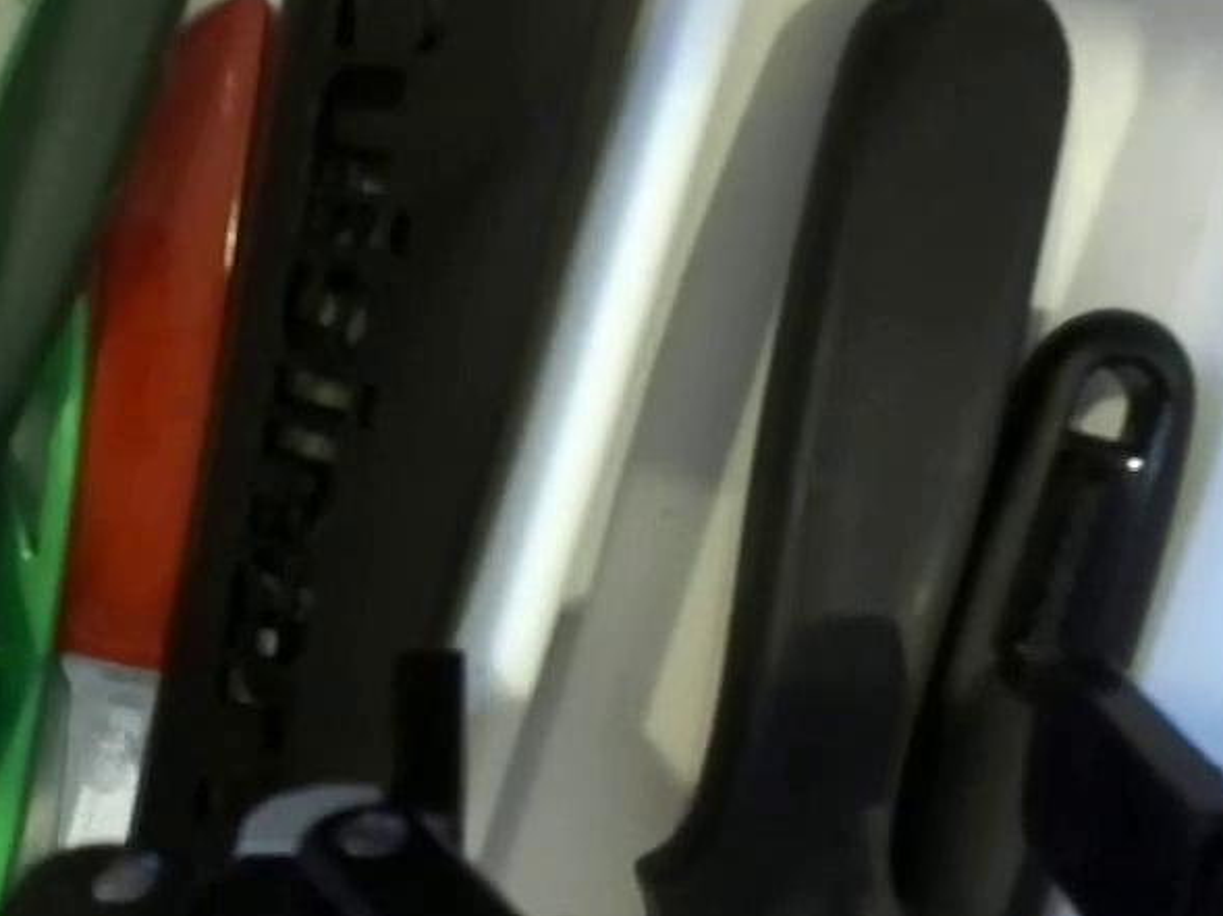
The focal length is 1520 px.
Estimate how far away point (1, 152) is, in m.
0.182
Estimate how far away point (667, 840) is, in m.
0.192
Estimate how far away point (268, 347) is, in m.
0.191
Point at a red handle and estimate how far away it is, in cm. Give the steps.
Location: (167, 339)
Edge pixels: (104, 658), (204, 13)
Apparent size = √((204 - 104)² + (658 - 13)²) = 653 px
Actual size ≈ 8.3 cm
Depth = focal length · actual size / apparent size = 1520 · 8.3 / 653 = 19.3 cm
